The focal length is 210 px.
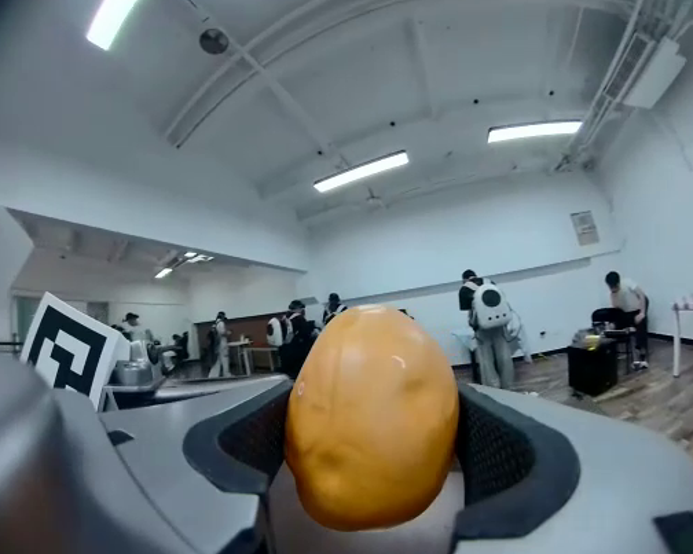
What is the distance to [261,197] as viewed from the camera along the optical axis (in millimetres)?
3634

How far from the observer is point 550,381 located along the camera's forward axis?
1.666 m

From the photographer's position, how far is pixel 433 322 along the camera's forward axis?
3.404 m

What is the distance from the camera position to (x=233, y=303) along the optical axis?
19.889ft

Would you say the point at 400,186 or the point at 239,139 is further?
the point at 400,186

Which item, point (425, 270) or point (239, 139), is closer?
point (239, 139)

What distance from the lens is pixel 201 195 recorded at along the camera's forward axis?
2589 mm

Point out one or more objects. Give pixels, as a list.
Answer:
- food [374, 411]

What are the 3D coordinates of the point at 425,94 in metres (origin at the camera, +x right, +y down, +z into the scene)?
(0.877, -2.227, 1.949)

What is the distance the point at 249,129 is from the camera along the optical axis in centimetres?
238.8

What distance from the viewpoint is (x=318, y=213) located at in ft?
13.955

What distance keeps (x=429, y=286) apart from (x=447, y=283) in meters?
0.319

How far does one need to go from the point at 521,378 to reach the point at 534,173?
137.89 inches

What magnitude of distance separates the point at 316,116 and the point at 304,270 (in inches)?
113.14

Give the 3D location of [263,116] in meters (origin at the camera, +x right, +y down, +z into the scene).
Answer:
(-1.085, -1.991, 2.213)

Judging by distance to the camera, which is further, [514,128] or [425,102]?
[425,102]

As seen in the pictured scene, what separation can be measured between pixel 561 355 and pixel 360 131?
181.12 inches

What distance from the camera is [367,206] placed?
13.301 feet
